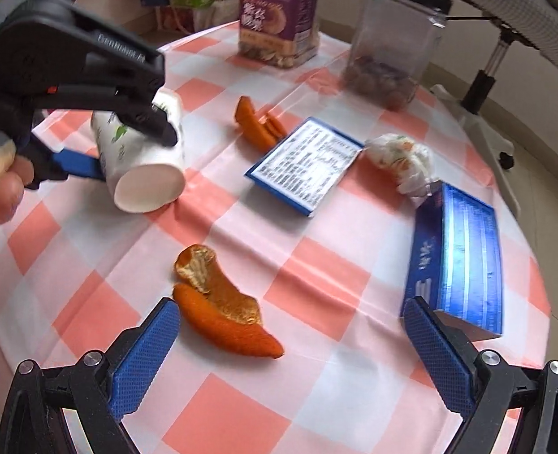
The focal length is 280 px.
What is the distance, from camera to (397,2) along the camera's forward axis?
0.19 metres

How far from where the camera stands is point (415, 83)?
266 millimetres

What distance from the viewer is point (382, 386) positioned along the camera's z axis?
0.469ft

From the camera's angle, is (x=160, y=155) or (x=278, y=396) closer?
(x=278, y=396)

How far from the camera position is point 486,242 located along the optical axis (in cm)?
15.8

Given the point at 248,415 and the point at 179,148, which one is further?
the point at 179,148

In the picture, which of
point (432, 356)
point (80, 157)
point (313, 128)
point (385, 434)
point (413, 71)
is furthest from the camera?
point (413, 71)

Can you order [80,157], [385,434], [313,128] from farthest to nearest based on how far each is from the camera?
[313,128] > [80,157] > [385,434]

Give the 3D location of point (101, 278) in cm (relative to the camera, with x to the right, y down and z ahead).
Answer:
(-12.6, 3.7, 16.4)

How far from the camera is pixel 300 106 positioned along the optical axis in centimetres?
26.9

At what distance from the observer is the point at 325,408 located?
0.447 ft

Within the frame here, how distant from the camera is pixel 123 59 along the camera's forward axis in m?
0.09

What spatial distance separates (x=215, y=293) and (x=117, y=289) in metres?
0.07

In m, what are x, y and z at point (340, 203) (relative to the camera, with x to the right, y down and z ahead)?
(0.048, -0.018, 0.213)

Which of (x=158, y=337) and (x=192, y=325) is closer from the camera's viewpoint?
(x=158, y=337)

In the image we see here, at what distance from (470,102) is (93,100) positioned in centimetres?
73.6

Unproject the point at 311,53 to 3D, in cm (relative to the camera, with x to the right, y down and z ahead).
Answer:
(4.3, -24.6, 33.4)

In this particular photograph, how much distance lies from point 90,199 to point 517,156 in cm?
124.8

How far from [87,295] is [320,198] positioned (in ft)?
0.60

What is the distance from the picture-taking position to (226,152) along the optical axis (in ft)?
0.75

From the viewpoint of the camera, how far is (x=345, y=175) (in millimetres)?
230

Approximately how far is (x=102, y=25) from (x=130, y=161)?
3.50 inches

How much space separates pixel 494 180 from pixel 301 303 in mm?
271
